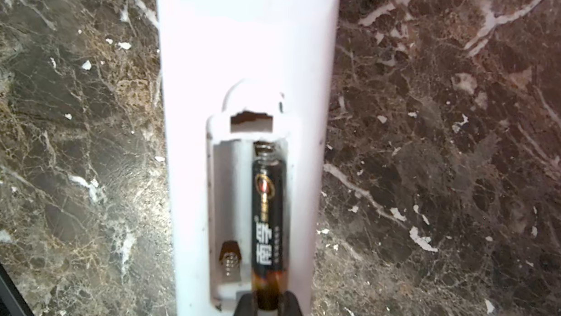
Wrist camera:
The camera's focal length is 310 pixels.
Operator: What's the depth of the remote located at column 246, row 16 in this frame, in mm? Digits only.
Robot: 77
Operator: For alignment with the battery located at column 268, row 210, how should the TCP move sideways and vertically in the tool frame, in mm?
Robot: 2 to the right, 28 up
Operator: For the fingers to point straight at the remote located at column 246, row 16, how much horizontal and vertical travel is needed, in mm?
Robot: 3 to the left, 78 up
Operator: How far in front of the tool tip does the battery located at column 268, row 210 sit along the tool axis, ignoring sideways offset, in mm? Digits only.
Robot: 10
